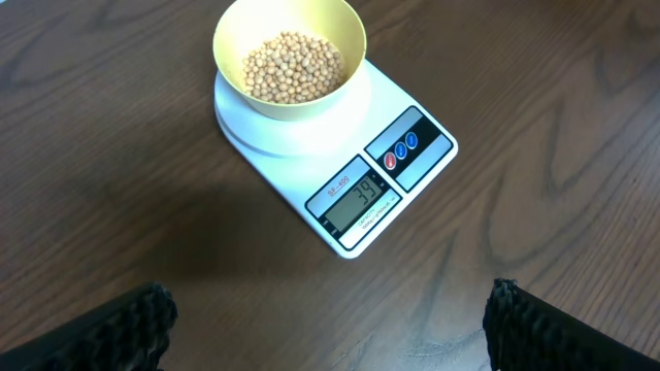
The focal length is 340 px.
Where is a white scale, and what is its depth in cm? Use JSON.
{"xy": [349, 161], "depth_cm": 29.4}
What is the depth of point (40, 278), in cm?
27.6
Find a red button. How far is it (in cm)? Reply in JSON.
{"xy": [390, 159], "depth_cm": 29.8}
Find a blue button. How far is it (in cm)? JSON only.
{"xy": [410, 138], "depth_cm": 30.5}
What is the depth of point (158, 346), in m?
0.088
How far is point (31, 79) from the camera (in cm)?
34.0
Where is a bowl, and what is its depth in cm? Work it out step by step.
Pixel: (255, 20)
Edge pixels: (216, 60), (362, 60)
Apparent span = 362 - 216 = 146 px
Real span ≈ 11.5 cm
Distance from the camera = focal length × real span / apparent span = 340 × 11.5 / 146 = 26.8 cm
